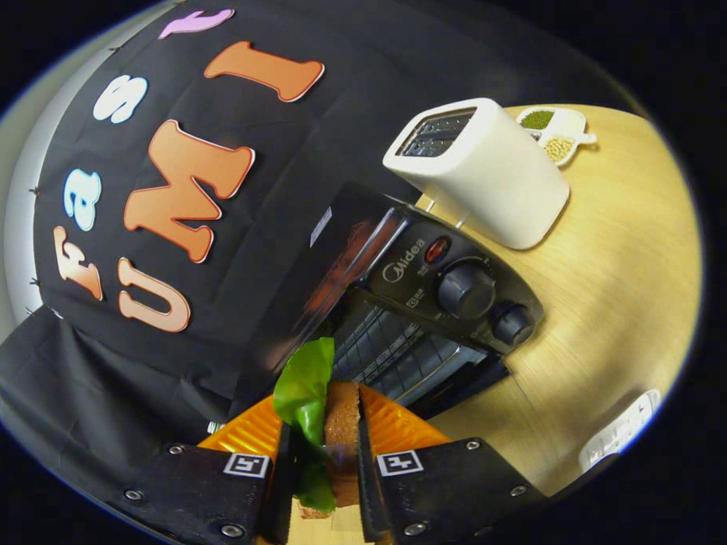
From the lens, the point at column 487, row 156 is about 18 centimetres away.
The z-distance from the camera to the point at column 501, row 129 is 16 centimetres.
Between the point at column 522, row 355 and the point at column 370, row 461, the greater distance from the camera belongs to the point at column 522, row 355.
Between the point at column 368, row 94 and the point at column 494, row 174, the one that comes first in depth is the point at column 494, row 174.
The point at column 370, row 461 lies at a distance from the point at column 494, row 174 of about 24 centimetres.
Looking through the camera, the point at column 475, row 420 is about 20 centimetres away.
